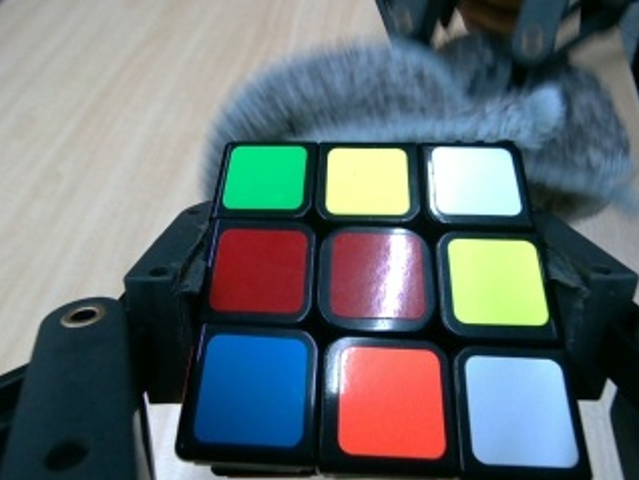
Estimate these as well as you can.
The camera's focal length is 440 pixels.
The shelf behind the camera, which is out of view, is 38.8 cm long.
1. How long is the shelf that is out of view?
38.8 cm
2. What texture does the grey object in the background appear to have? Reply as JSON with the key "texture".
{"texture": "fuzzy"}
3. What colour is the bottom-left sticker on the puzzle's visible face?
The bottom-left sticker is blue.
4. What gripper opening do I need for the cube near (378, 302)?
1.9 cm
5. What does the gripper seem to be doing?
Holding a puzzle cube
